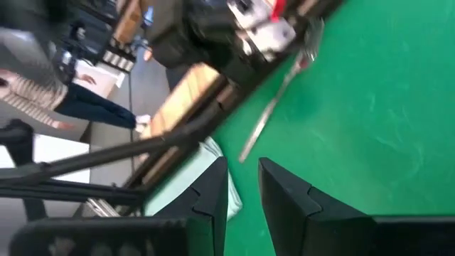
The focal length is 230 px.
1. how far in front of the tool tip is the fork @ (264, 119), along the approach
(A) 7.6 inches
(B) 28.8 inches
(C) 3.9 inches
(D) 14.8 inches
A
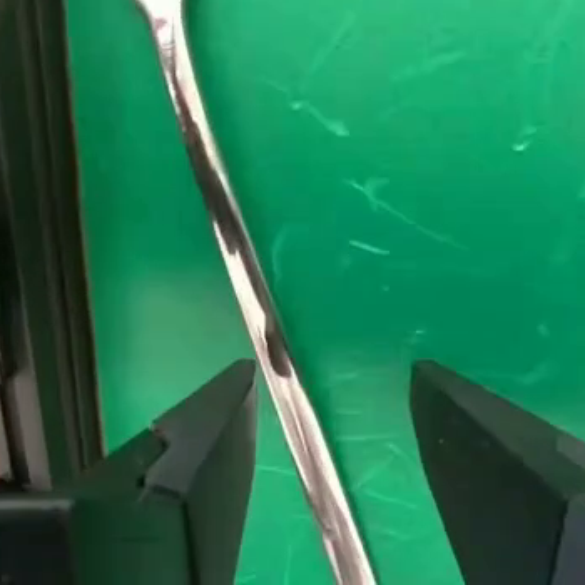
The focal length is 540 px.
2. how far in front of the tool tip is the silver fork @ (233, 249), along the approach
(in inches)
1.0 inches
